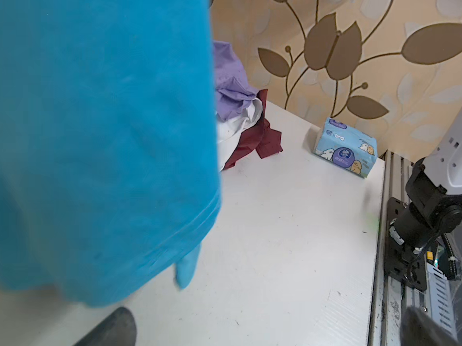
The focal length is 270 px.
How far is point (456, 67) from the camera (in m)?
0.611
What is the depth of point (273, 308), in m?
0.344
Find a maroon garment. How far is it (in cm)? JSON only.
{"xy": [260, 138], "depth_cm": 52.5}
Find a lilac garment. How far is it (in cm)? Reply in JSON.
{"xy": [236, 94], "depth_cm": 48.7}
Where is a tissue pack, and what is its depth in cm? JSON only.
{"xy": [345, 145], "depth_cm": 58.5}
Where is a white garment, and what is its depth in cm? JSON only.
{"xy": [231, 128], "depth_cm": 48.2}
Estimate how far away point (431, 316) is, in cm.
40.2
